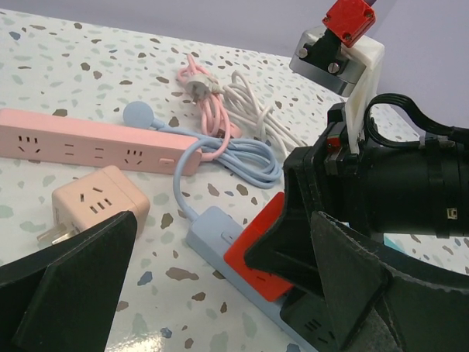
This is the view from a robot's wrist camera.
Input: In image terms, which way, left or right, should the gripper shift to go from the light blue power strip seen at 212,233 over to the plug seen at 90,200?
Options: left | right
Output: left
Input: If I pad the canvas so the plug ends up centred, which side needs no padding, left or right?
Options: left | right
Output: right
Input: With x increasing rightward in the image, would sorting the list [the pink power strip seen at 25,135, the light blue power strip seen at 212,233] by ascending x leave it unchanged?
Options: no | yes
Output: yes
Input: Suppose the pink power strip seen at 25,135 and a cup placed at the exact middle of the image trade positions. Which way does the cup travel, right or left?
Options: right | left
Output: left
